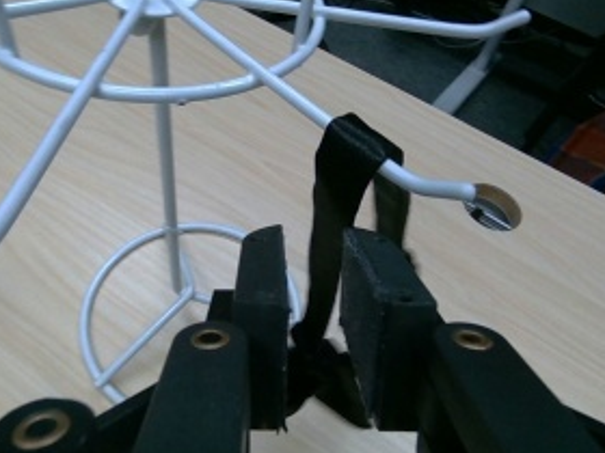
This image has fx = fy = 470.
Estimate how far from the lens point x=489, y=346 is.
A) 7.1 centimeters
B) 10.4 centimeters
A) 7.1 centimeters
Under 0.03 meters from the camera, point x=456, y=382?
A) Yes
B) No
B) No
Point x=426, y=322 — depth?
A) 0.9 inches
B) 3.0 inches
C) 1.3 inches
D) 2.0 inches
B) 3.0 inches
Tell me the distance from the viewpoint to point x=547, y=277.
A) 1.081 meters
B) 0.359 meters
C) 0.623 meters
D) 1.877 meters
B) 0.359 meters
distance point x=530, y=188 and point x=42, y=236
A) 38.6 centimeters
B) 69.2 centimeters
A) 38.6 centimeters
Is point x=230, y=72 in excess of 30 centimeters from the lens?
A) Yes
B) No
A) Yes
